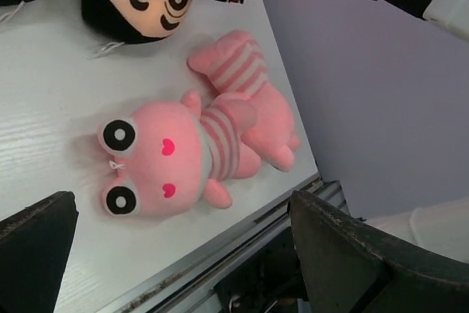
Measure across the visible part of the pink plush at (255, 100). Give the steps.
Real size ≈ 18.9 cm
Edge pixels: (215, 43), (294, 154)
Size in pixels = √((294 − 215)² + (154 − 43)²) = 136 px
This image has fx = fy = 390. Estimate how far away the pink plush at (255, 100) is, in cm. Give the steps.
Distance from the camera = focal length × real size ÷ size in pixels = 390 × 18.9 ÷ 136 = 54.2 cm
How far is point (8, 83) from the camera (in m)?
0.343
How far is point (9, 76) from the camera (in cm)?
34.5
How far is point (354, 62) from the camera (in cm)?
68.7
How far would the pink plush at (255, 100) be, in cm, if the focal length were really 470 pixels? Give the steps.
Distance from the camera = focal length × real size ÷ size in pixels = 470 × 18.9 ÷ 136 = 65.3 cm
